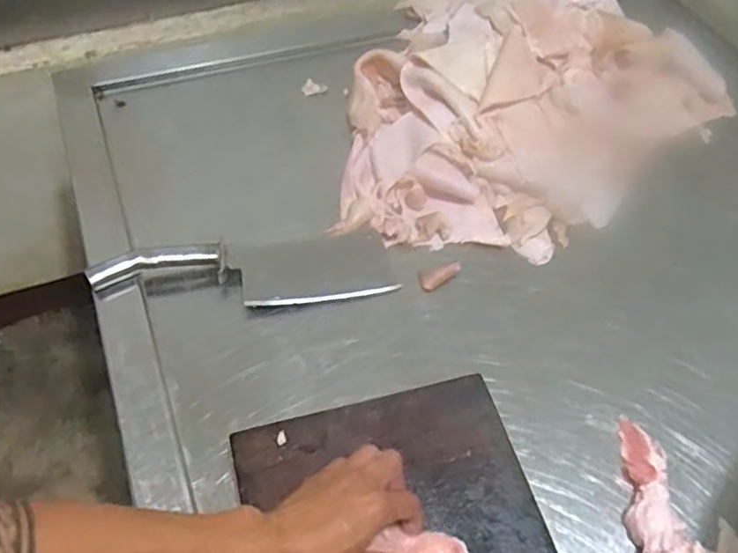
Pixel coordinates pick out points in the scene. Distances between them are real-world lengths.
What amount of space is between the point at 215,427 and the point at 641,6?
966mm

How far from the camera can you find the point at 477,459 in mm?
604

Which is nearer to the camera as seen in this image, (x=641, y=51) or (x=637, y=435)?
(x=637, y=435)

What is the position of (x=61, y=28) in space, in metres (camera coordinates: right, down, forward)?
(-0.568, -0.458, 1.187)

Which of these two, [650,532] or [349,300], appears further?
[349,300]

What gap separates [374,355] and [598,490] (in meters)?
0.255

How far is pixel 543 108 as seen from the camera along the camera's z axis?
85.6 cm

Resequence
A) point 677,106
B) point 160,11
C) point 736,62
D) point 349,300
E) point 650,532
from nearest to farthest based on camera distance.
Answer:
point 650,532, point 349,300, point 677,106, point 736,62, point 160,11

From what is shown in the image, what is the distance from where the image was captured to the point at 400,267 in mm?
771

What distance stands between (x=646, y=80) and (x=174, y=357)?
0.744 meters

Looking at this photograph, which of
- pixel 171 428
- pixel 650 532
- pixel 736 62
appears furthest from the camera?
pixel 736 62

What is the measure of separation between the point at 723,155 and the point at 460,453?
60.0 cm

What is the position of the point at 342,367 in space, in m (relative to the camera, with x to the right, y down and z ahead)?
(-0.028, 0.097, 0.691)

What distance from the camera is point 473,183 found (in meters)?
0.828

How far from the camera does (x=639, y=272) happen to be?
2.624ft

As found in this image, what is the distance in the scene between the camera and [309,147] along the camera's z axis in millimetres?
988

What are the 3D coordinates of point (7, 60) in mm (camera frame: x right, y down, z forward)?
(-671, -402, 1192)

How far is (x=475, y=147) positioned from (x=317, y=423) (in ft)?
1.295

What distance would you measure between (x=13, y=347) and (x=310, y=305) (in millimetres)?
1419

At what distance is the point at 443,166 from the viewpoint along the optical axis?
2.662 ft

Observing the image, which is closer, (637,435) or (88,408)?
(637,435)

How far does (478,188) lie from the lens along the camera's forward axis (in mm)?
830

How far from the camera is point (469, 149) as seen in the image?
2.648 feet
